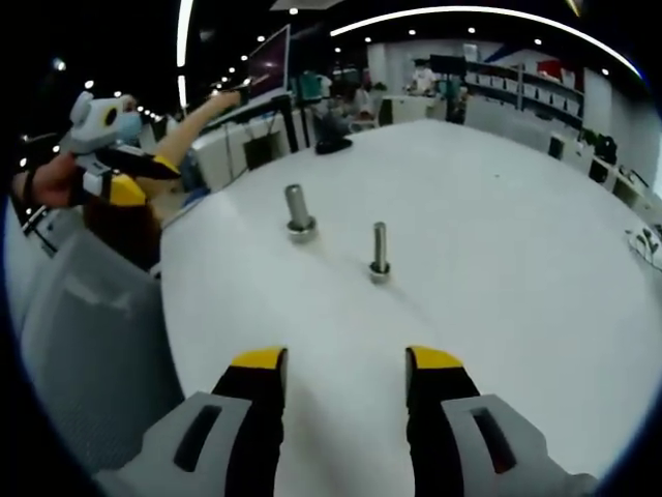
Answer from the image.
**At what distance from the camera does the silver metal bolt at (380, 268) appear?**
19.2 centimeters

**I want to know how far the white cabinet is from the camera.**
244.5 centimeters

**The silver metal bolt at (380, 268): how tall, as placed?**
6.0 centimeters

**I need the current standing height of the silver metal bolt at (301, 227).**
6.6 centimeters

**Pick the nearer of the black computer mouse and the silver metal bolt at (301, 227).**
the silver metal bolt

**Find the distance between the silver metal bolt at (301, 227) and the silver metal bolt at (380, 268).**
11.1 centimeters

